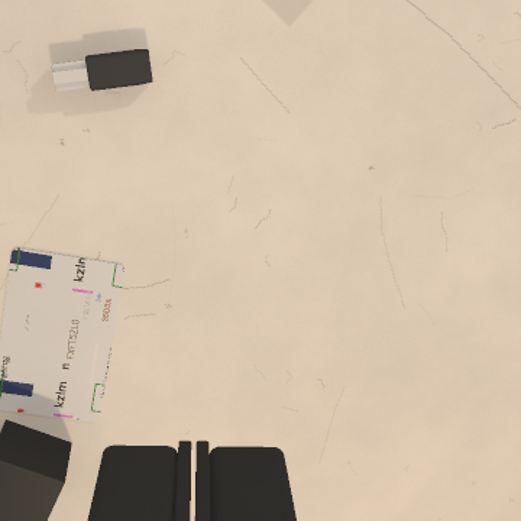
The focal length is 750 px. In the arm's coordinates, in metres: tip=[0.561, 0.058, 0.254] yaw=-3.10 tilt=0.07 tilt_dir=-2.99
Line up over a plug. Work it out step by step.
Plug: at (104, 71)
Spot straight below the gripper: (161, 192)
Error right in the image ~ -0.025 m
Error up in the image ~ 0.056 m
Image right, in the arm's axes = (cos(yaw), sin(yaw)) = (cos(-3.10), sin(-3.10)) = (-0.999, -0.042)
Image up, in the arm's axes = (-sin(yaw), cos(yaw)) = (0.042, -0.999)
Move = error right * image right + error up * image up = -0.025 * (-0.999, -0.042) + 0.056 * (0.042, -0.999) = (0.027, -0.055) m
Target = tip + move = (0.561, 0.058) + (0.027, -0.055) = (0.588, 0.003) m
Distance to move = sqrt(0.027**2 + (-0.055)**2) = 0.061 m
Already lined up (within 0.02 m)? 0.061 >= 0.02, so no
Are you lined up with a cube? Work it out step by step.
Cube: at (20, 476)
Spot straight below the gripper: (161, 192)
Error right in the image ~ -0.065 m
Error up in the image ~ -0.127 m
Image right, in the arm's axes = (cos(yaw), sin(yaw)) = (cos(-3.10), sin(-3.10)) = (-0.999, -0.042)
Image up, in the arm's axes = (-sin(yaw), cos(yaw)) = (0.042, -0.999)
Move = error right * image right + error up * image up = -0.065 * (-0.999, -0.042) + (-0.127) * (0.042, -0.999) = (0.060, 0.130) m
Target = tip + move = (0.561, 0.058) + (0.060, 0.130) = (0.621, 0.188) m
Distance to move = sqrt(0.060**2 + 0.130**2) = 0.143 m
Lined up (within 0.02 m)? 0.143 >= 0.02, so no
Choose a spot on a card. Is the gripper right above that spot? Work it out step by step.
Card: at (57, 335)
Spot straight below the gripper: (161, 192)
Error right in the image ~ -0.051 m
Error up in the image ~ -0.071 m
Image right, in the arm's axes = (cos(yaw), sin(yaw)) = (cos(-3.10), sin(-3.10)) = (-0.999, -0.042)
Image up, in the arm's axes = (-sin(yaw), cos(yaw)) = (0.042, -0.999)
Move = error right * image right + error up * image up = -0.051 * (-0.999, -0.042) + (-0.071) * (0.042, -0.999) = (0.048, 0.073) m
Target = tip + move = (0.561, 0.058) + (0.048, 0.073) = (0.609, 0.131) m
Distance to move = sqrt(0.048**2 + 0.073**2) = 0.087 m
Lined up (within 0.02 m)? 0.087 >= 0.02, so no
